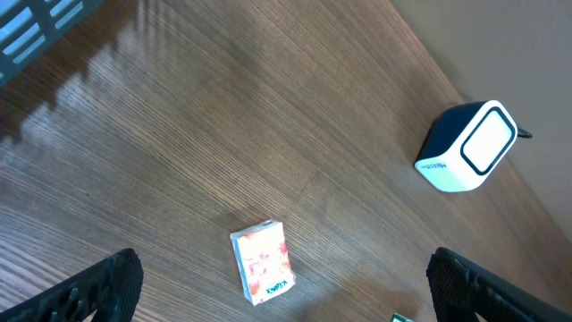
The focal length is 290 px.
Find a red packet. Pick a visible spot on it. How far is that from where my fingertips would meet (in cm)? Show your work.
Where the fingertips would meet: pixel (284, 264), depth: about 9.5 cm
Red packet: pixel (259, 242), depth: about 29.3 cm
Forward = object depth - fingertip depth = 29.3 - 9.5 = 19.8 cm
Right of the fingertips: about -2.7 cm
Down from the fingertips: about 4.8 cm
Straight-line distance = sqrt(forward^2 + right^2 + down^2) = sqrt(19.8^2 + (-2.7)^2 + 4.8^2) = 20.6 cm
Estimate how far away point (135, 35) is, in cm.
27.6
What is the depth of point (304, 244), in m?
0.350
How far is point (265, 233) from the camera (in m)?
0.297
